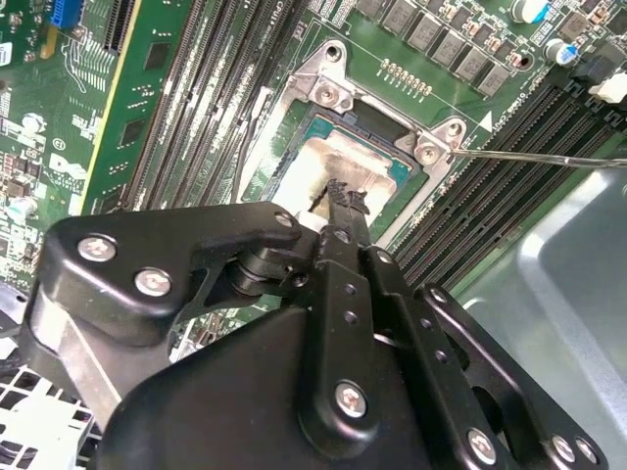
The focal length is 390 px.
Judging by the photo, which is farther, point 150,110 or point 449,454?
point 150,110

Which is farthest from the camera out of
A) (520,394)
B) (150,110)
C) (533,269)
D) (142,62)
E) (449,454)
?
(533,269)

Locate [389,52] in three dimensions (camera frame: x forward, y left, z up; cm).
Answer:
(13.8, -2.8, 6.5)

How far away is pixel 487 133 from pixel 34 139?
186 mm

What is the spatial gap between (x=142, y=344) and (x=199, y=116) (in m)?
0.108

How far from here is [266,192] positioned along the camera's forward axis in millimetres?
169

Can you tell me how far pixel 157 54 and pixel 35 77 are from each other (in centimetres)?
6.0

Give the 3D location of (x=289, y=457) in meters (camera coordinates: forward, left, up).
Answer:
(0.056, 0.003, -0.032)

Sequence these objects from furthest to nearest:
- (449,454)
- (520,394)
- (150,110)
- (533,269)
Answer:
(533,269), (150,110), (520,394), (449,454)

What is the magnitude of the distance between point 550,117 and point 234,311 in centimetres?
17.5

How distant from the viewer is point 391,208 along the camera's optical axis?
173 mm

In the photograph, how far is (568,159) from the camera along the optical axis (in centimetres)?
10.8

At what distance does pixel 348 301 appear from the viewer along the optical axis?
87mm

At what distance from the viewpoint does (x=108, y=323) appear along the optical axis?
0.211ft

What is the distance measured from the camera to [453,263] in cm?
19.1

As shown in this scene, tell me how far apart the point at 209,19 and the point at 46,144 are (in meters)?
0.090

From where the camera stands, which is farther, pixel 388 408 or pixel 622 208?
pixel 622 208

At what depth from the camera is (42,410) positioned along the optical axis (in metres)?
0.232

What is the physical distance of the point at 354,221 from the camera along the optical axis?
0.143 metres

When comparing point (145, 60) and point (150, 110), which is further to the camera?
point (150, 110)

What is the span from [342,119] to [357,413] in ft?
0.377

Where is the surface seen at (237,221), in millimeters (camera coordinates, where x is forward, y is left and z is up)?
(102, 19, 3)

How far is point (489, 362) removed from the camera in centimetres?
10.1
